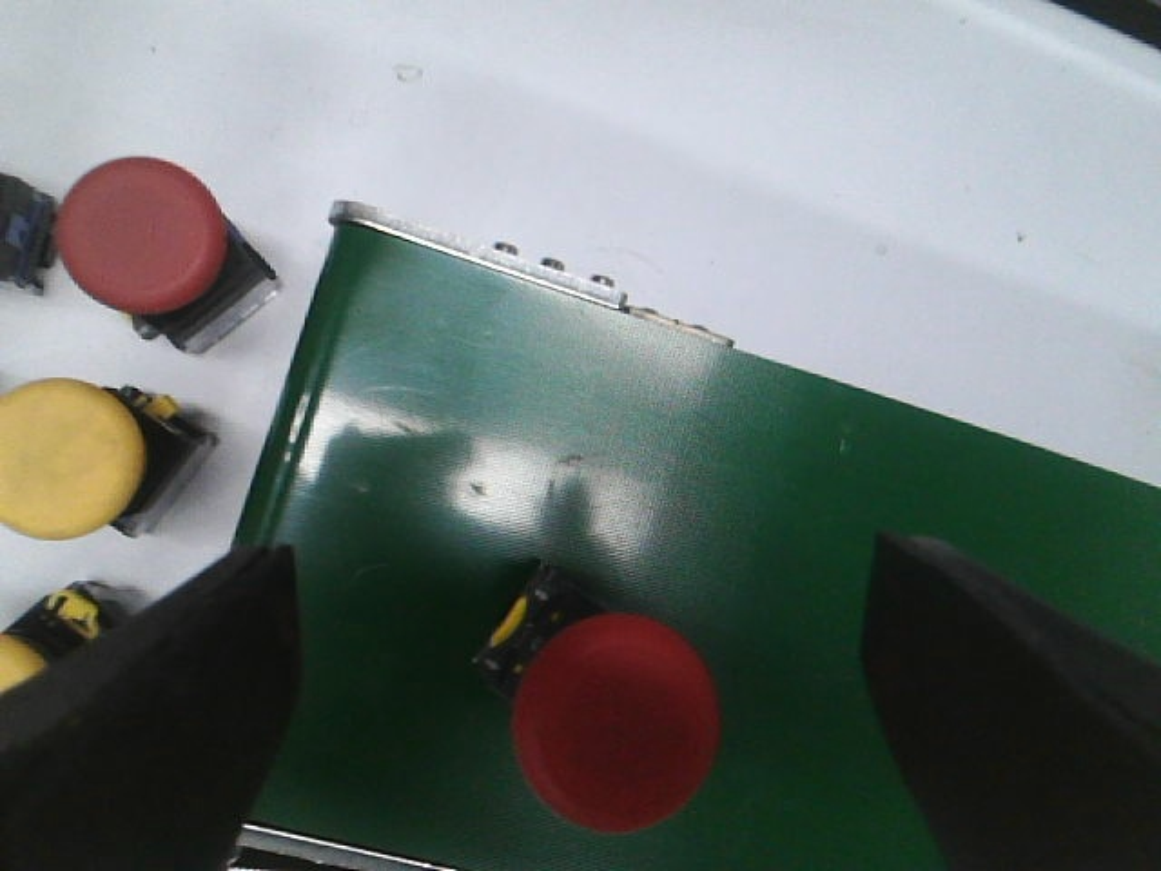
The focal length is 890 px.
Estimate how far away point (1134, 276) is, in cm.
34.9
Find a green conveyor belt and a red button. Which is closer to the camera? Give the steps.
Green conveyor belt: pixel (762, 472), depth ≈ 24.4 cm
Red button: pixel (617, 721), depth ≈ 16.3 cm
Comparison: 16.3 < 24.4
Closer to the camera: red button
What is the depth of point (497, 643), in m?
0.22
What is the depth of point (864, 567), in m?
0.25
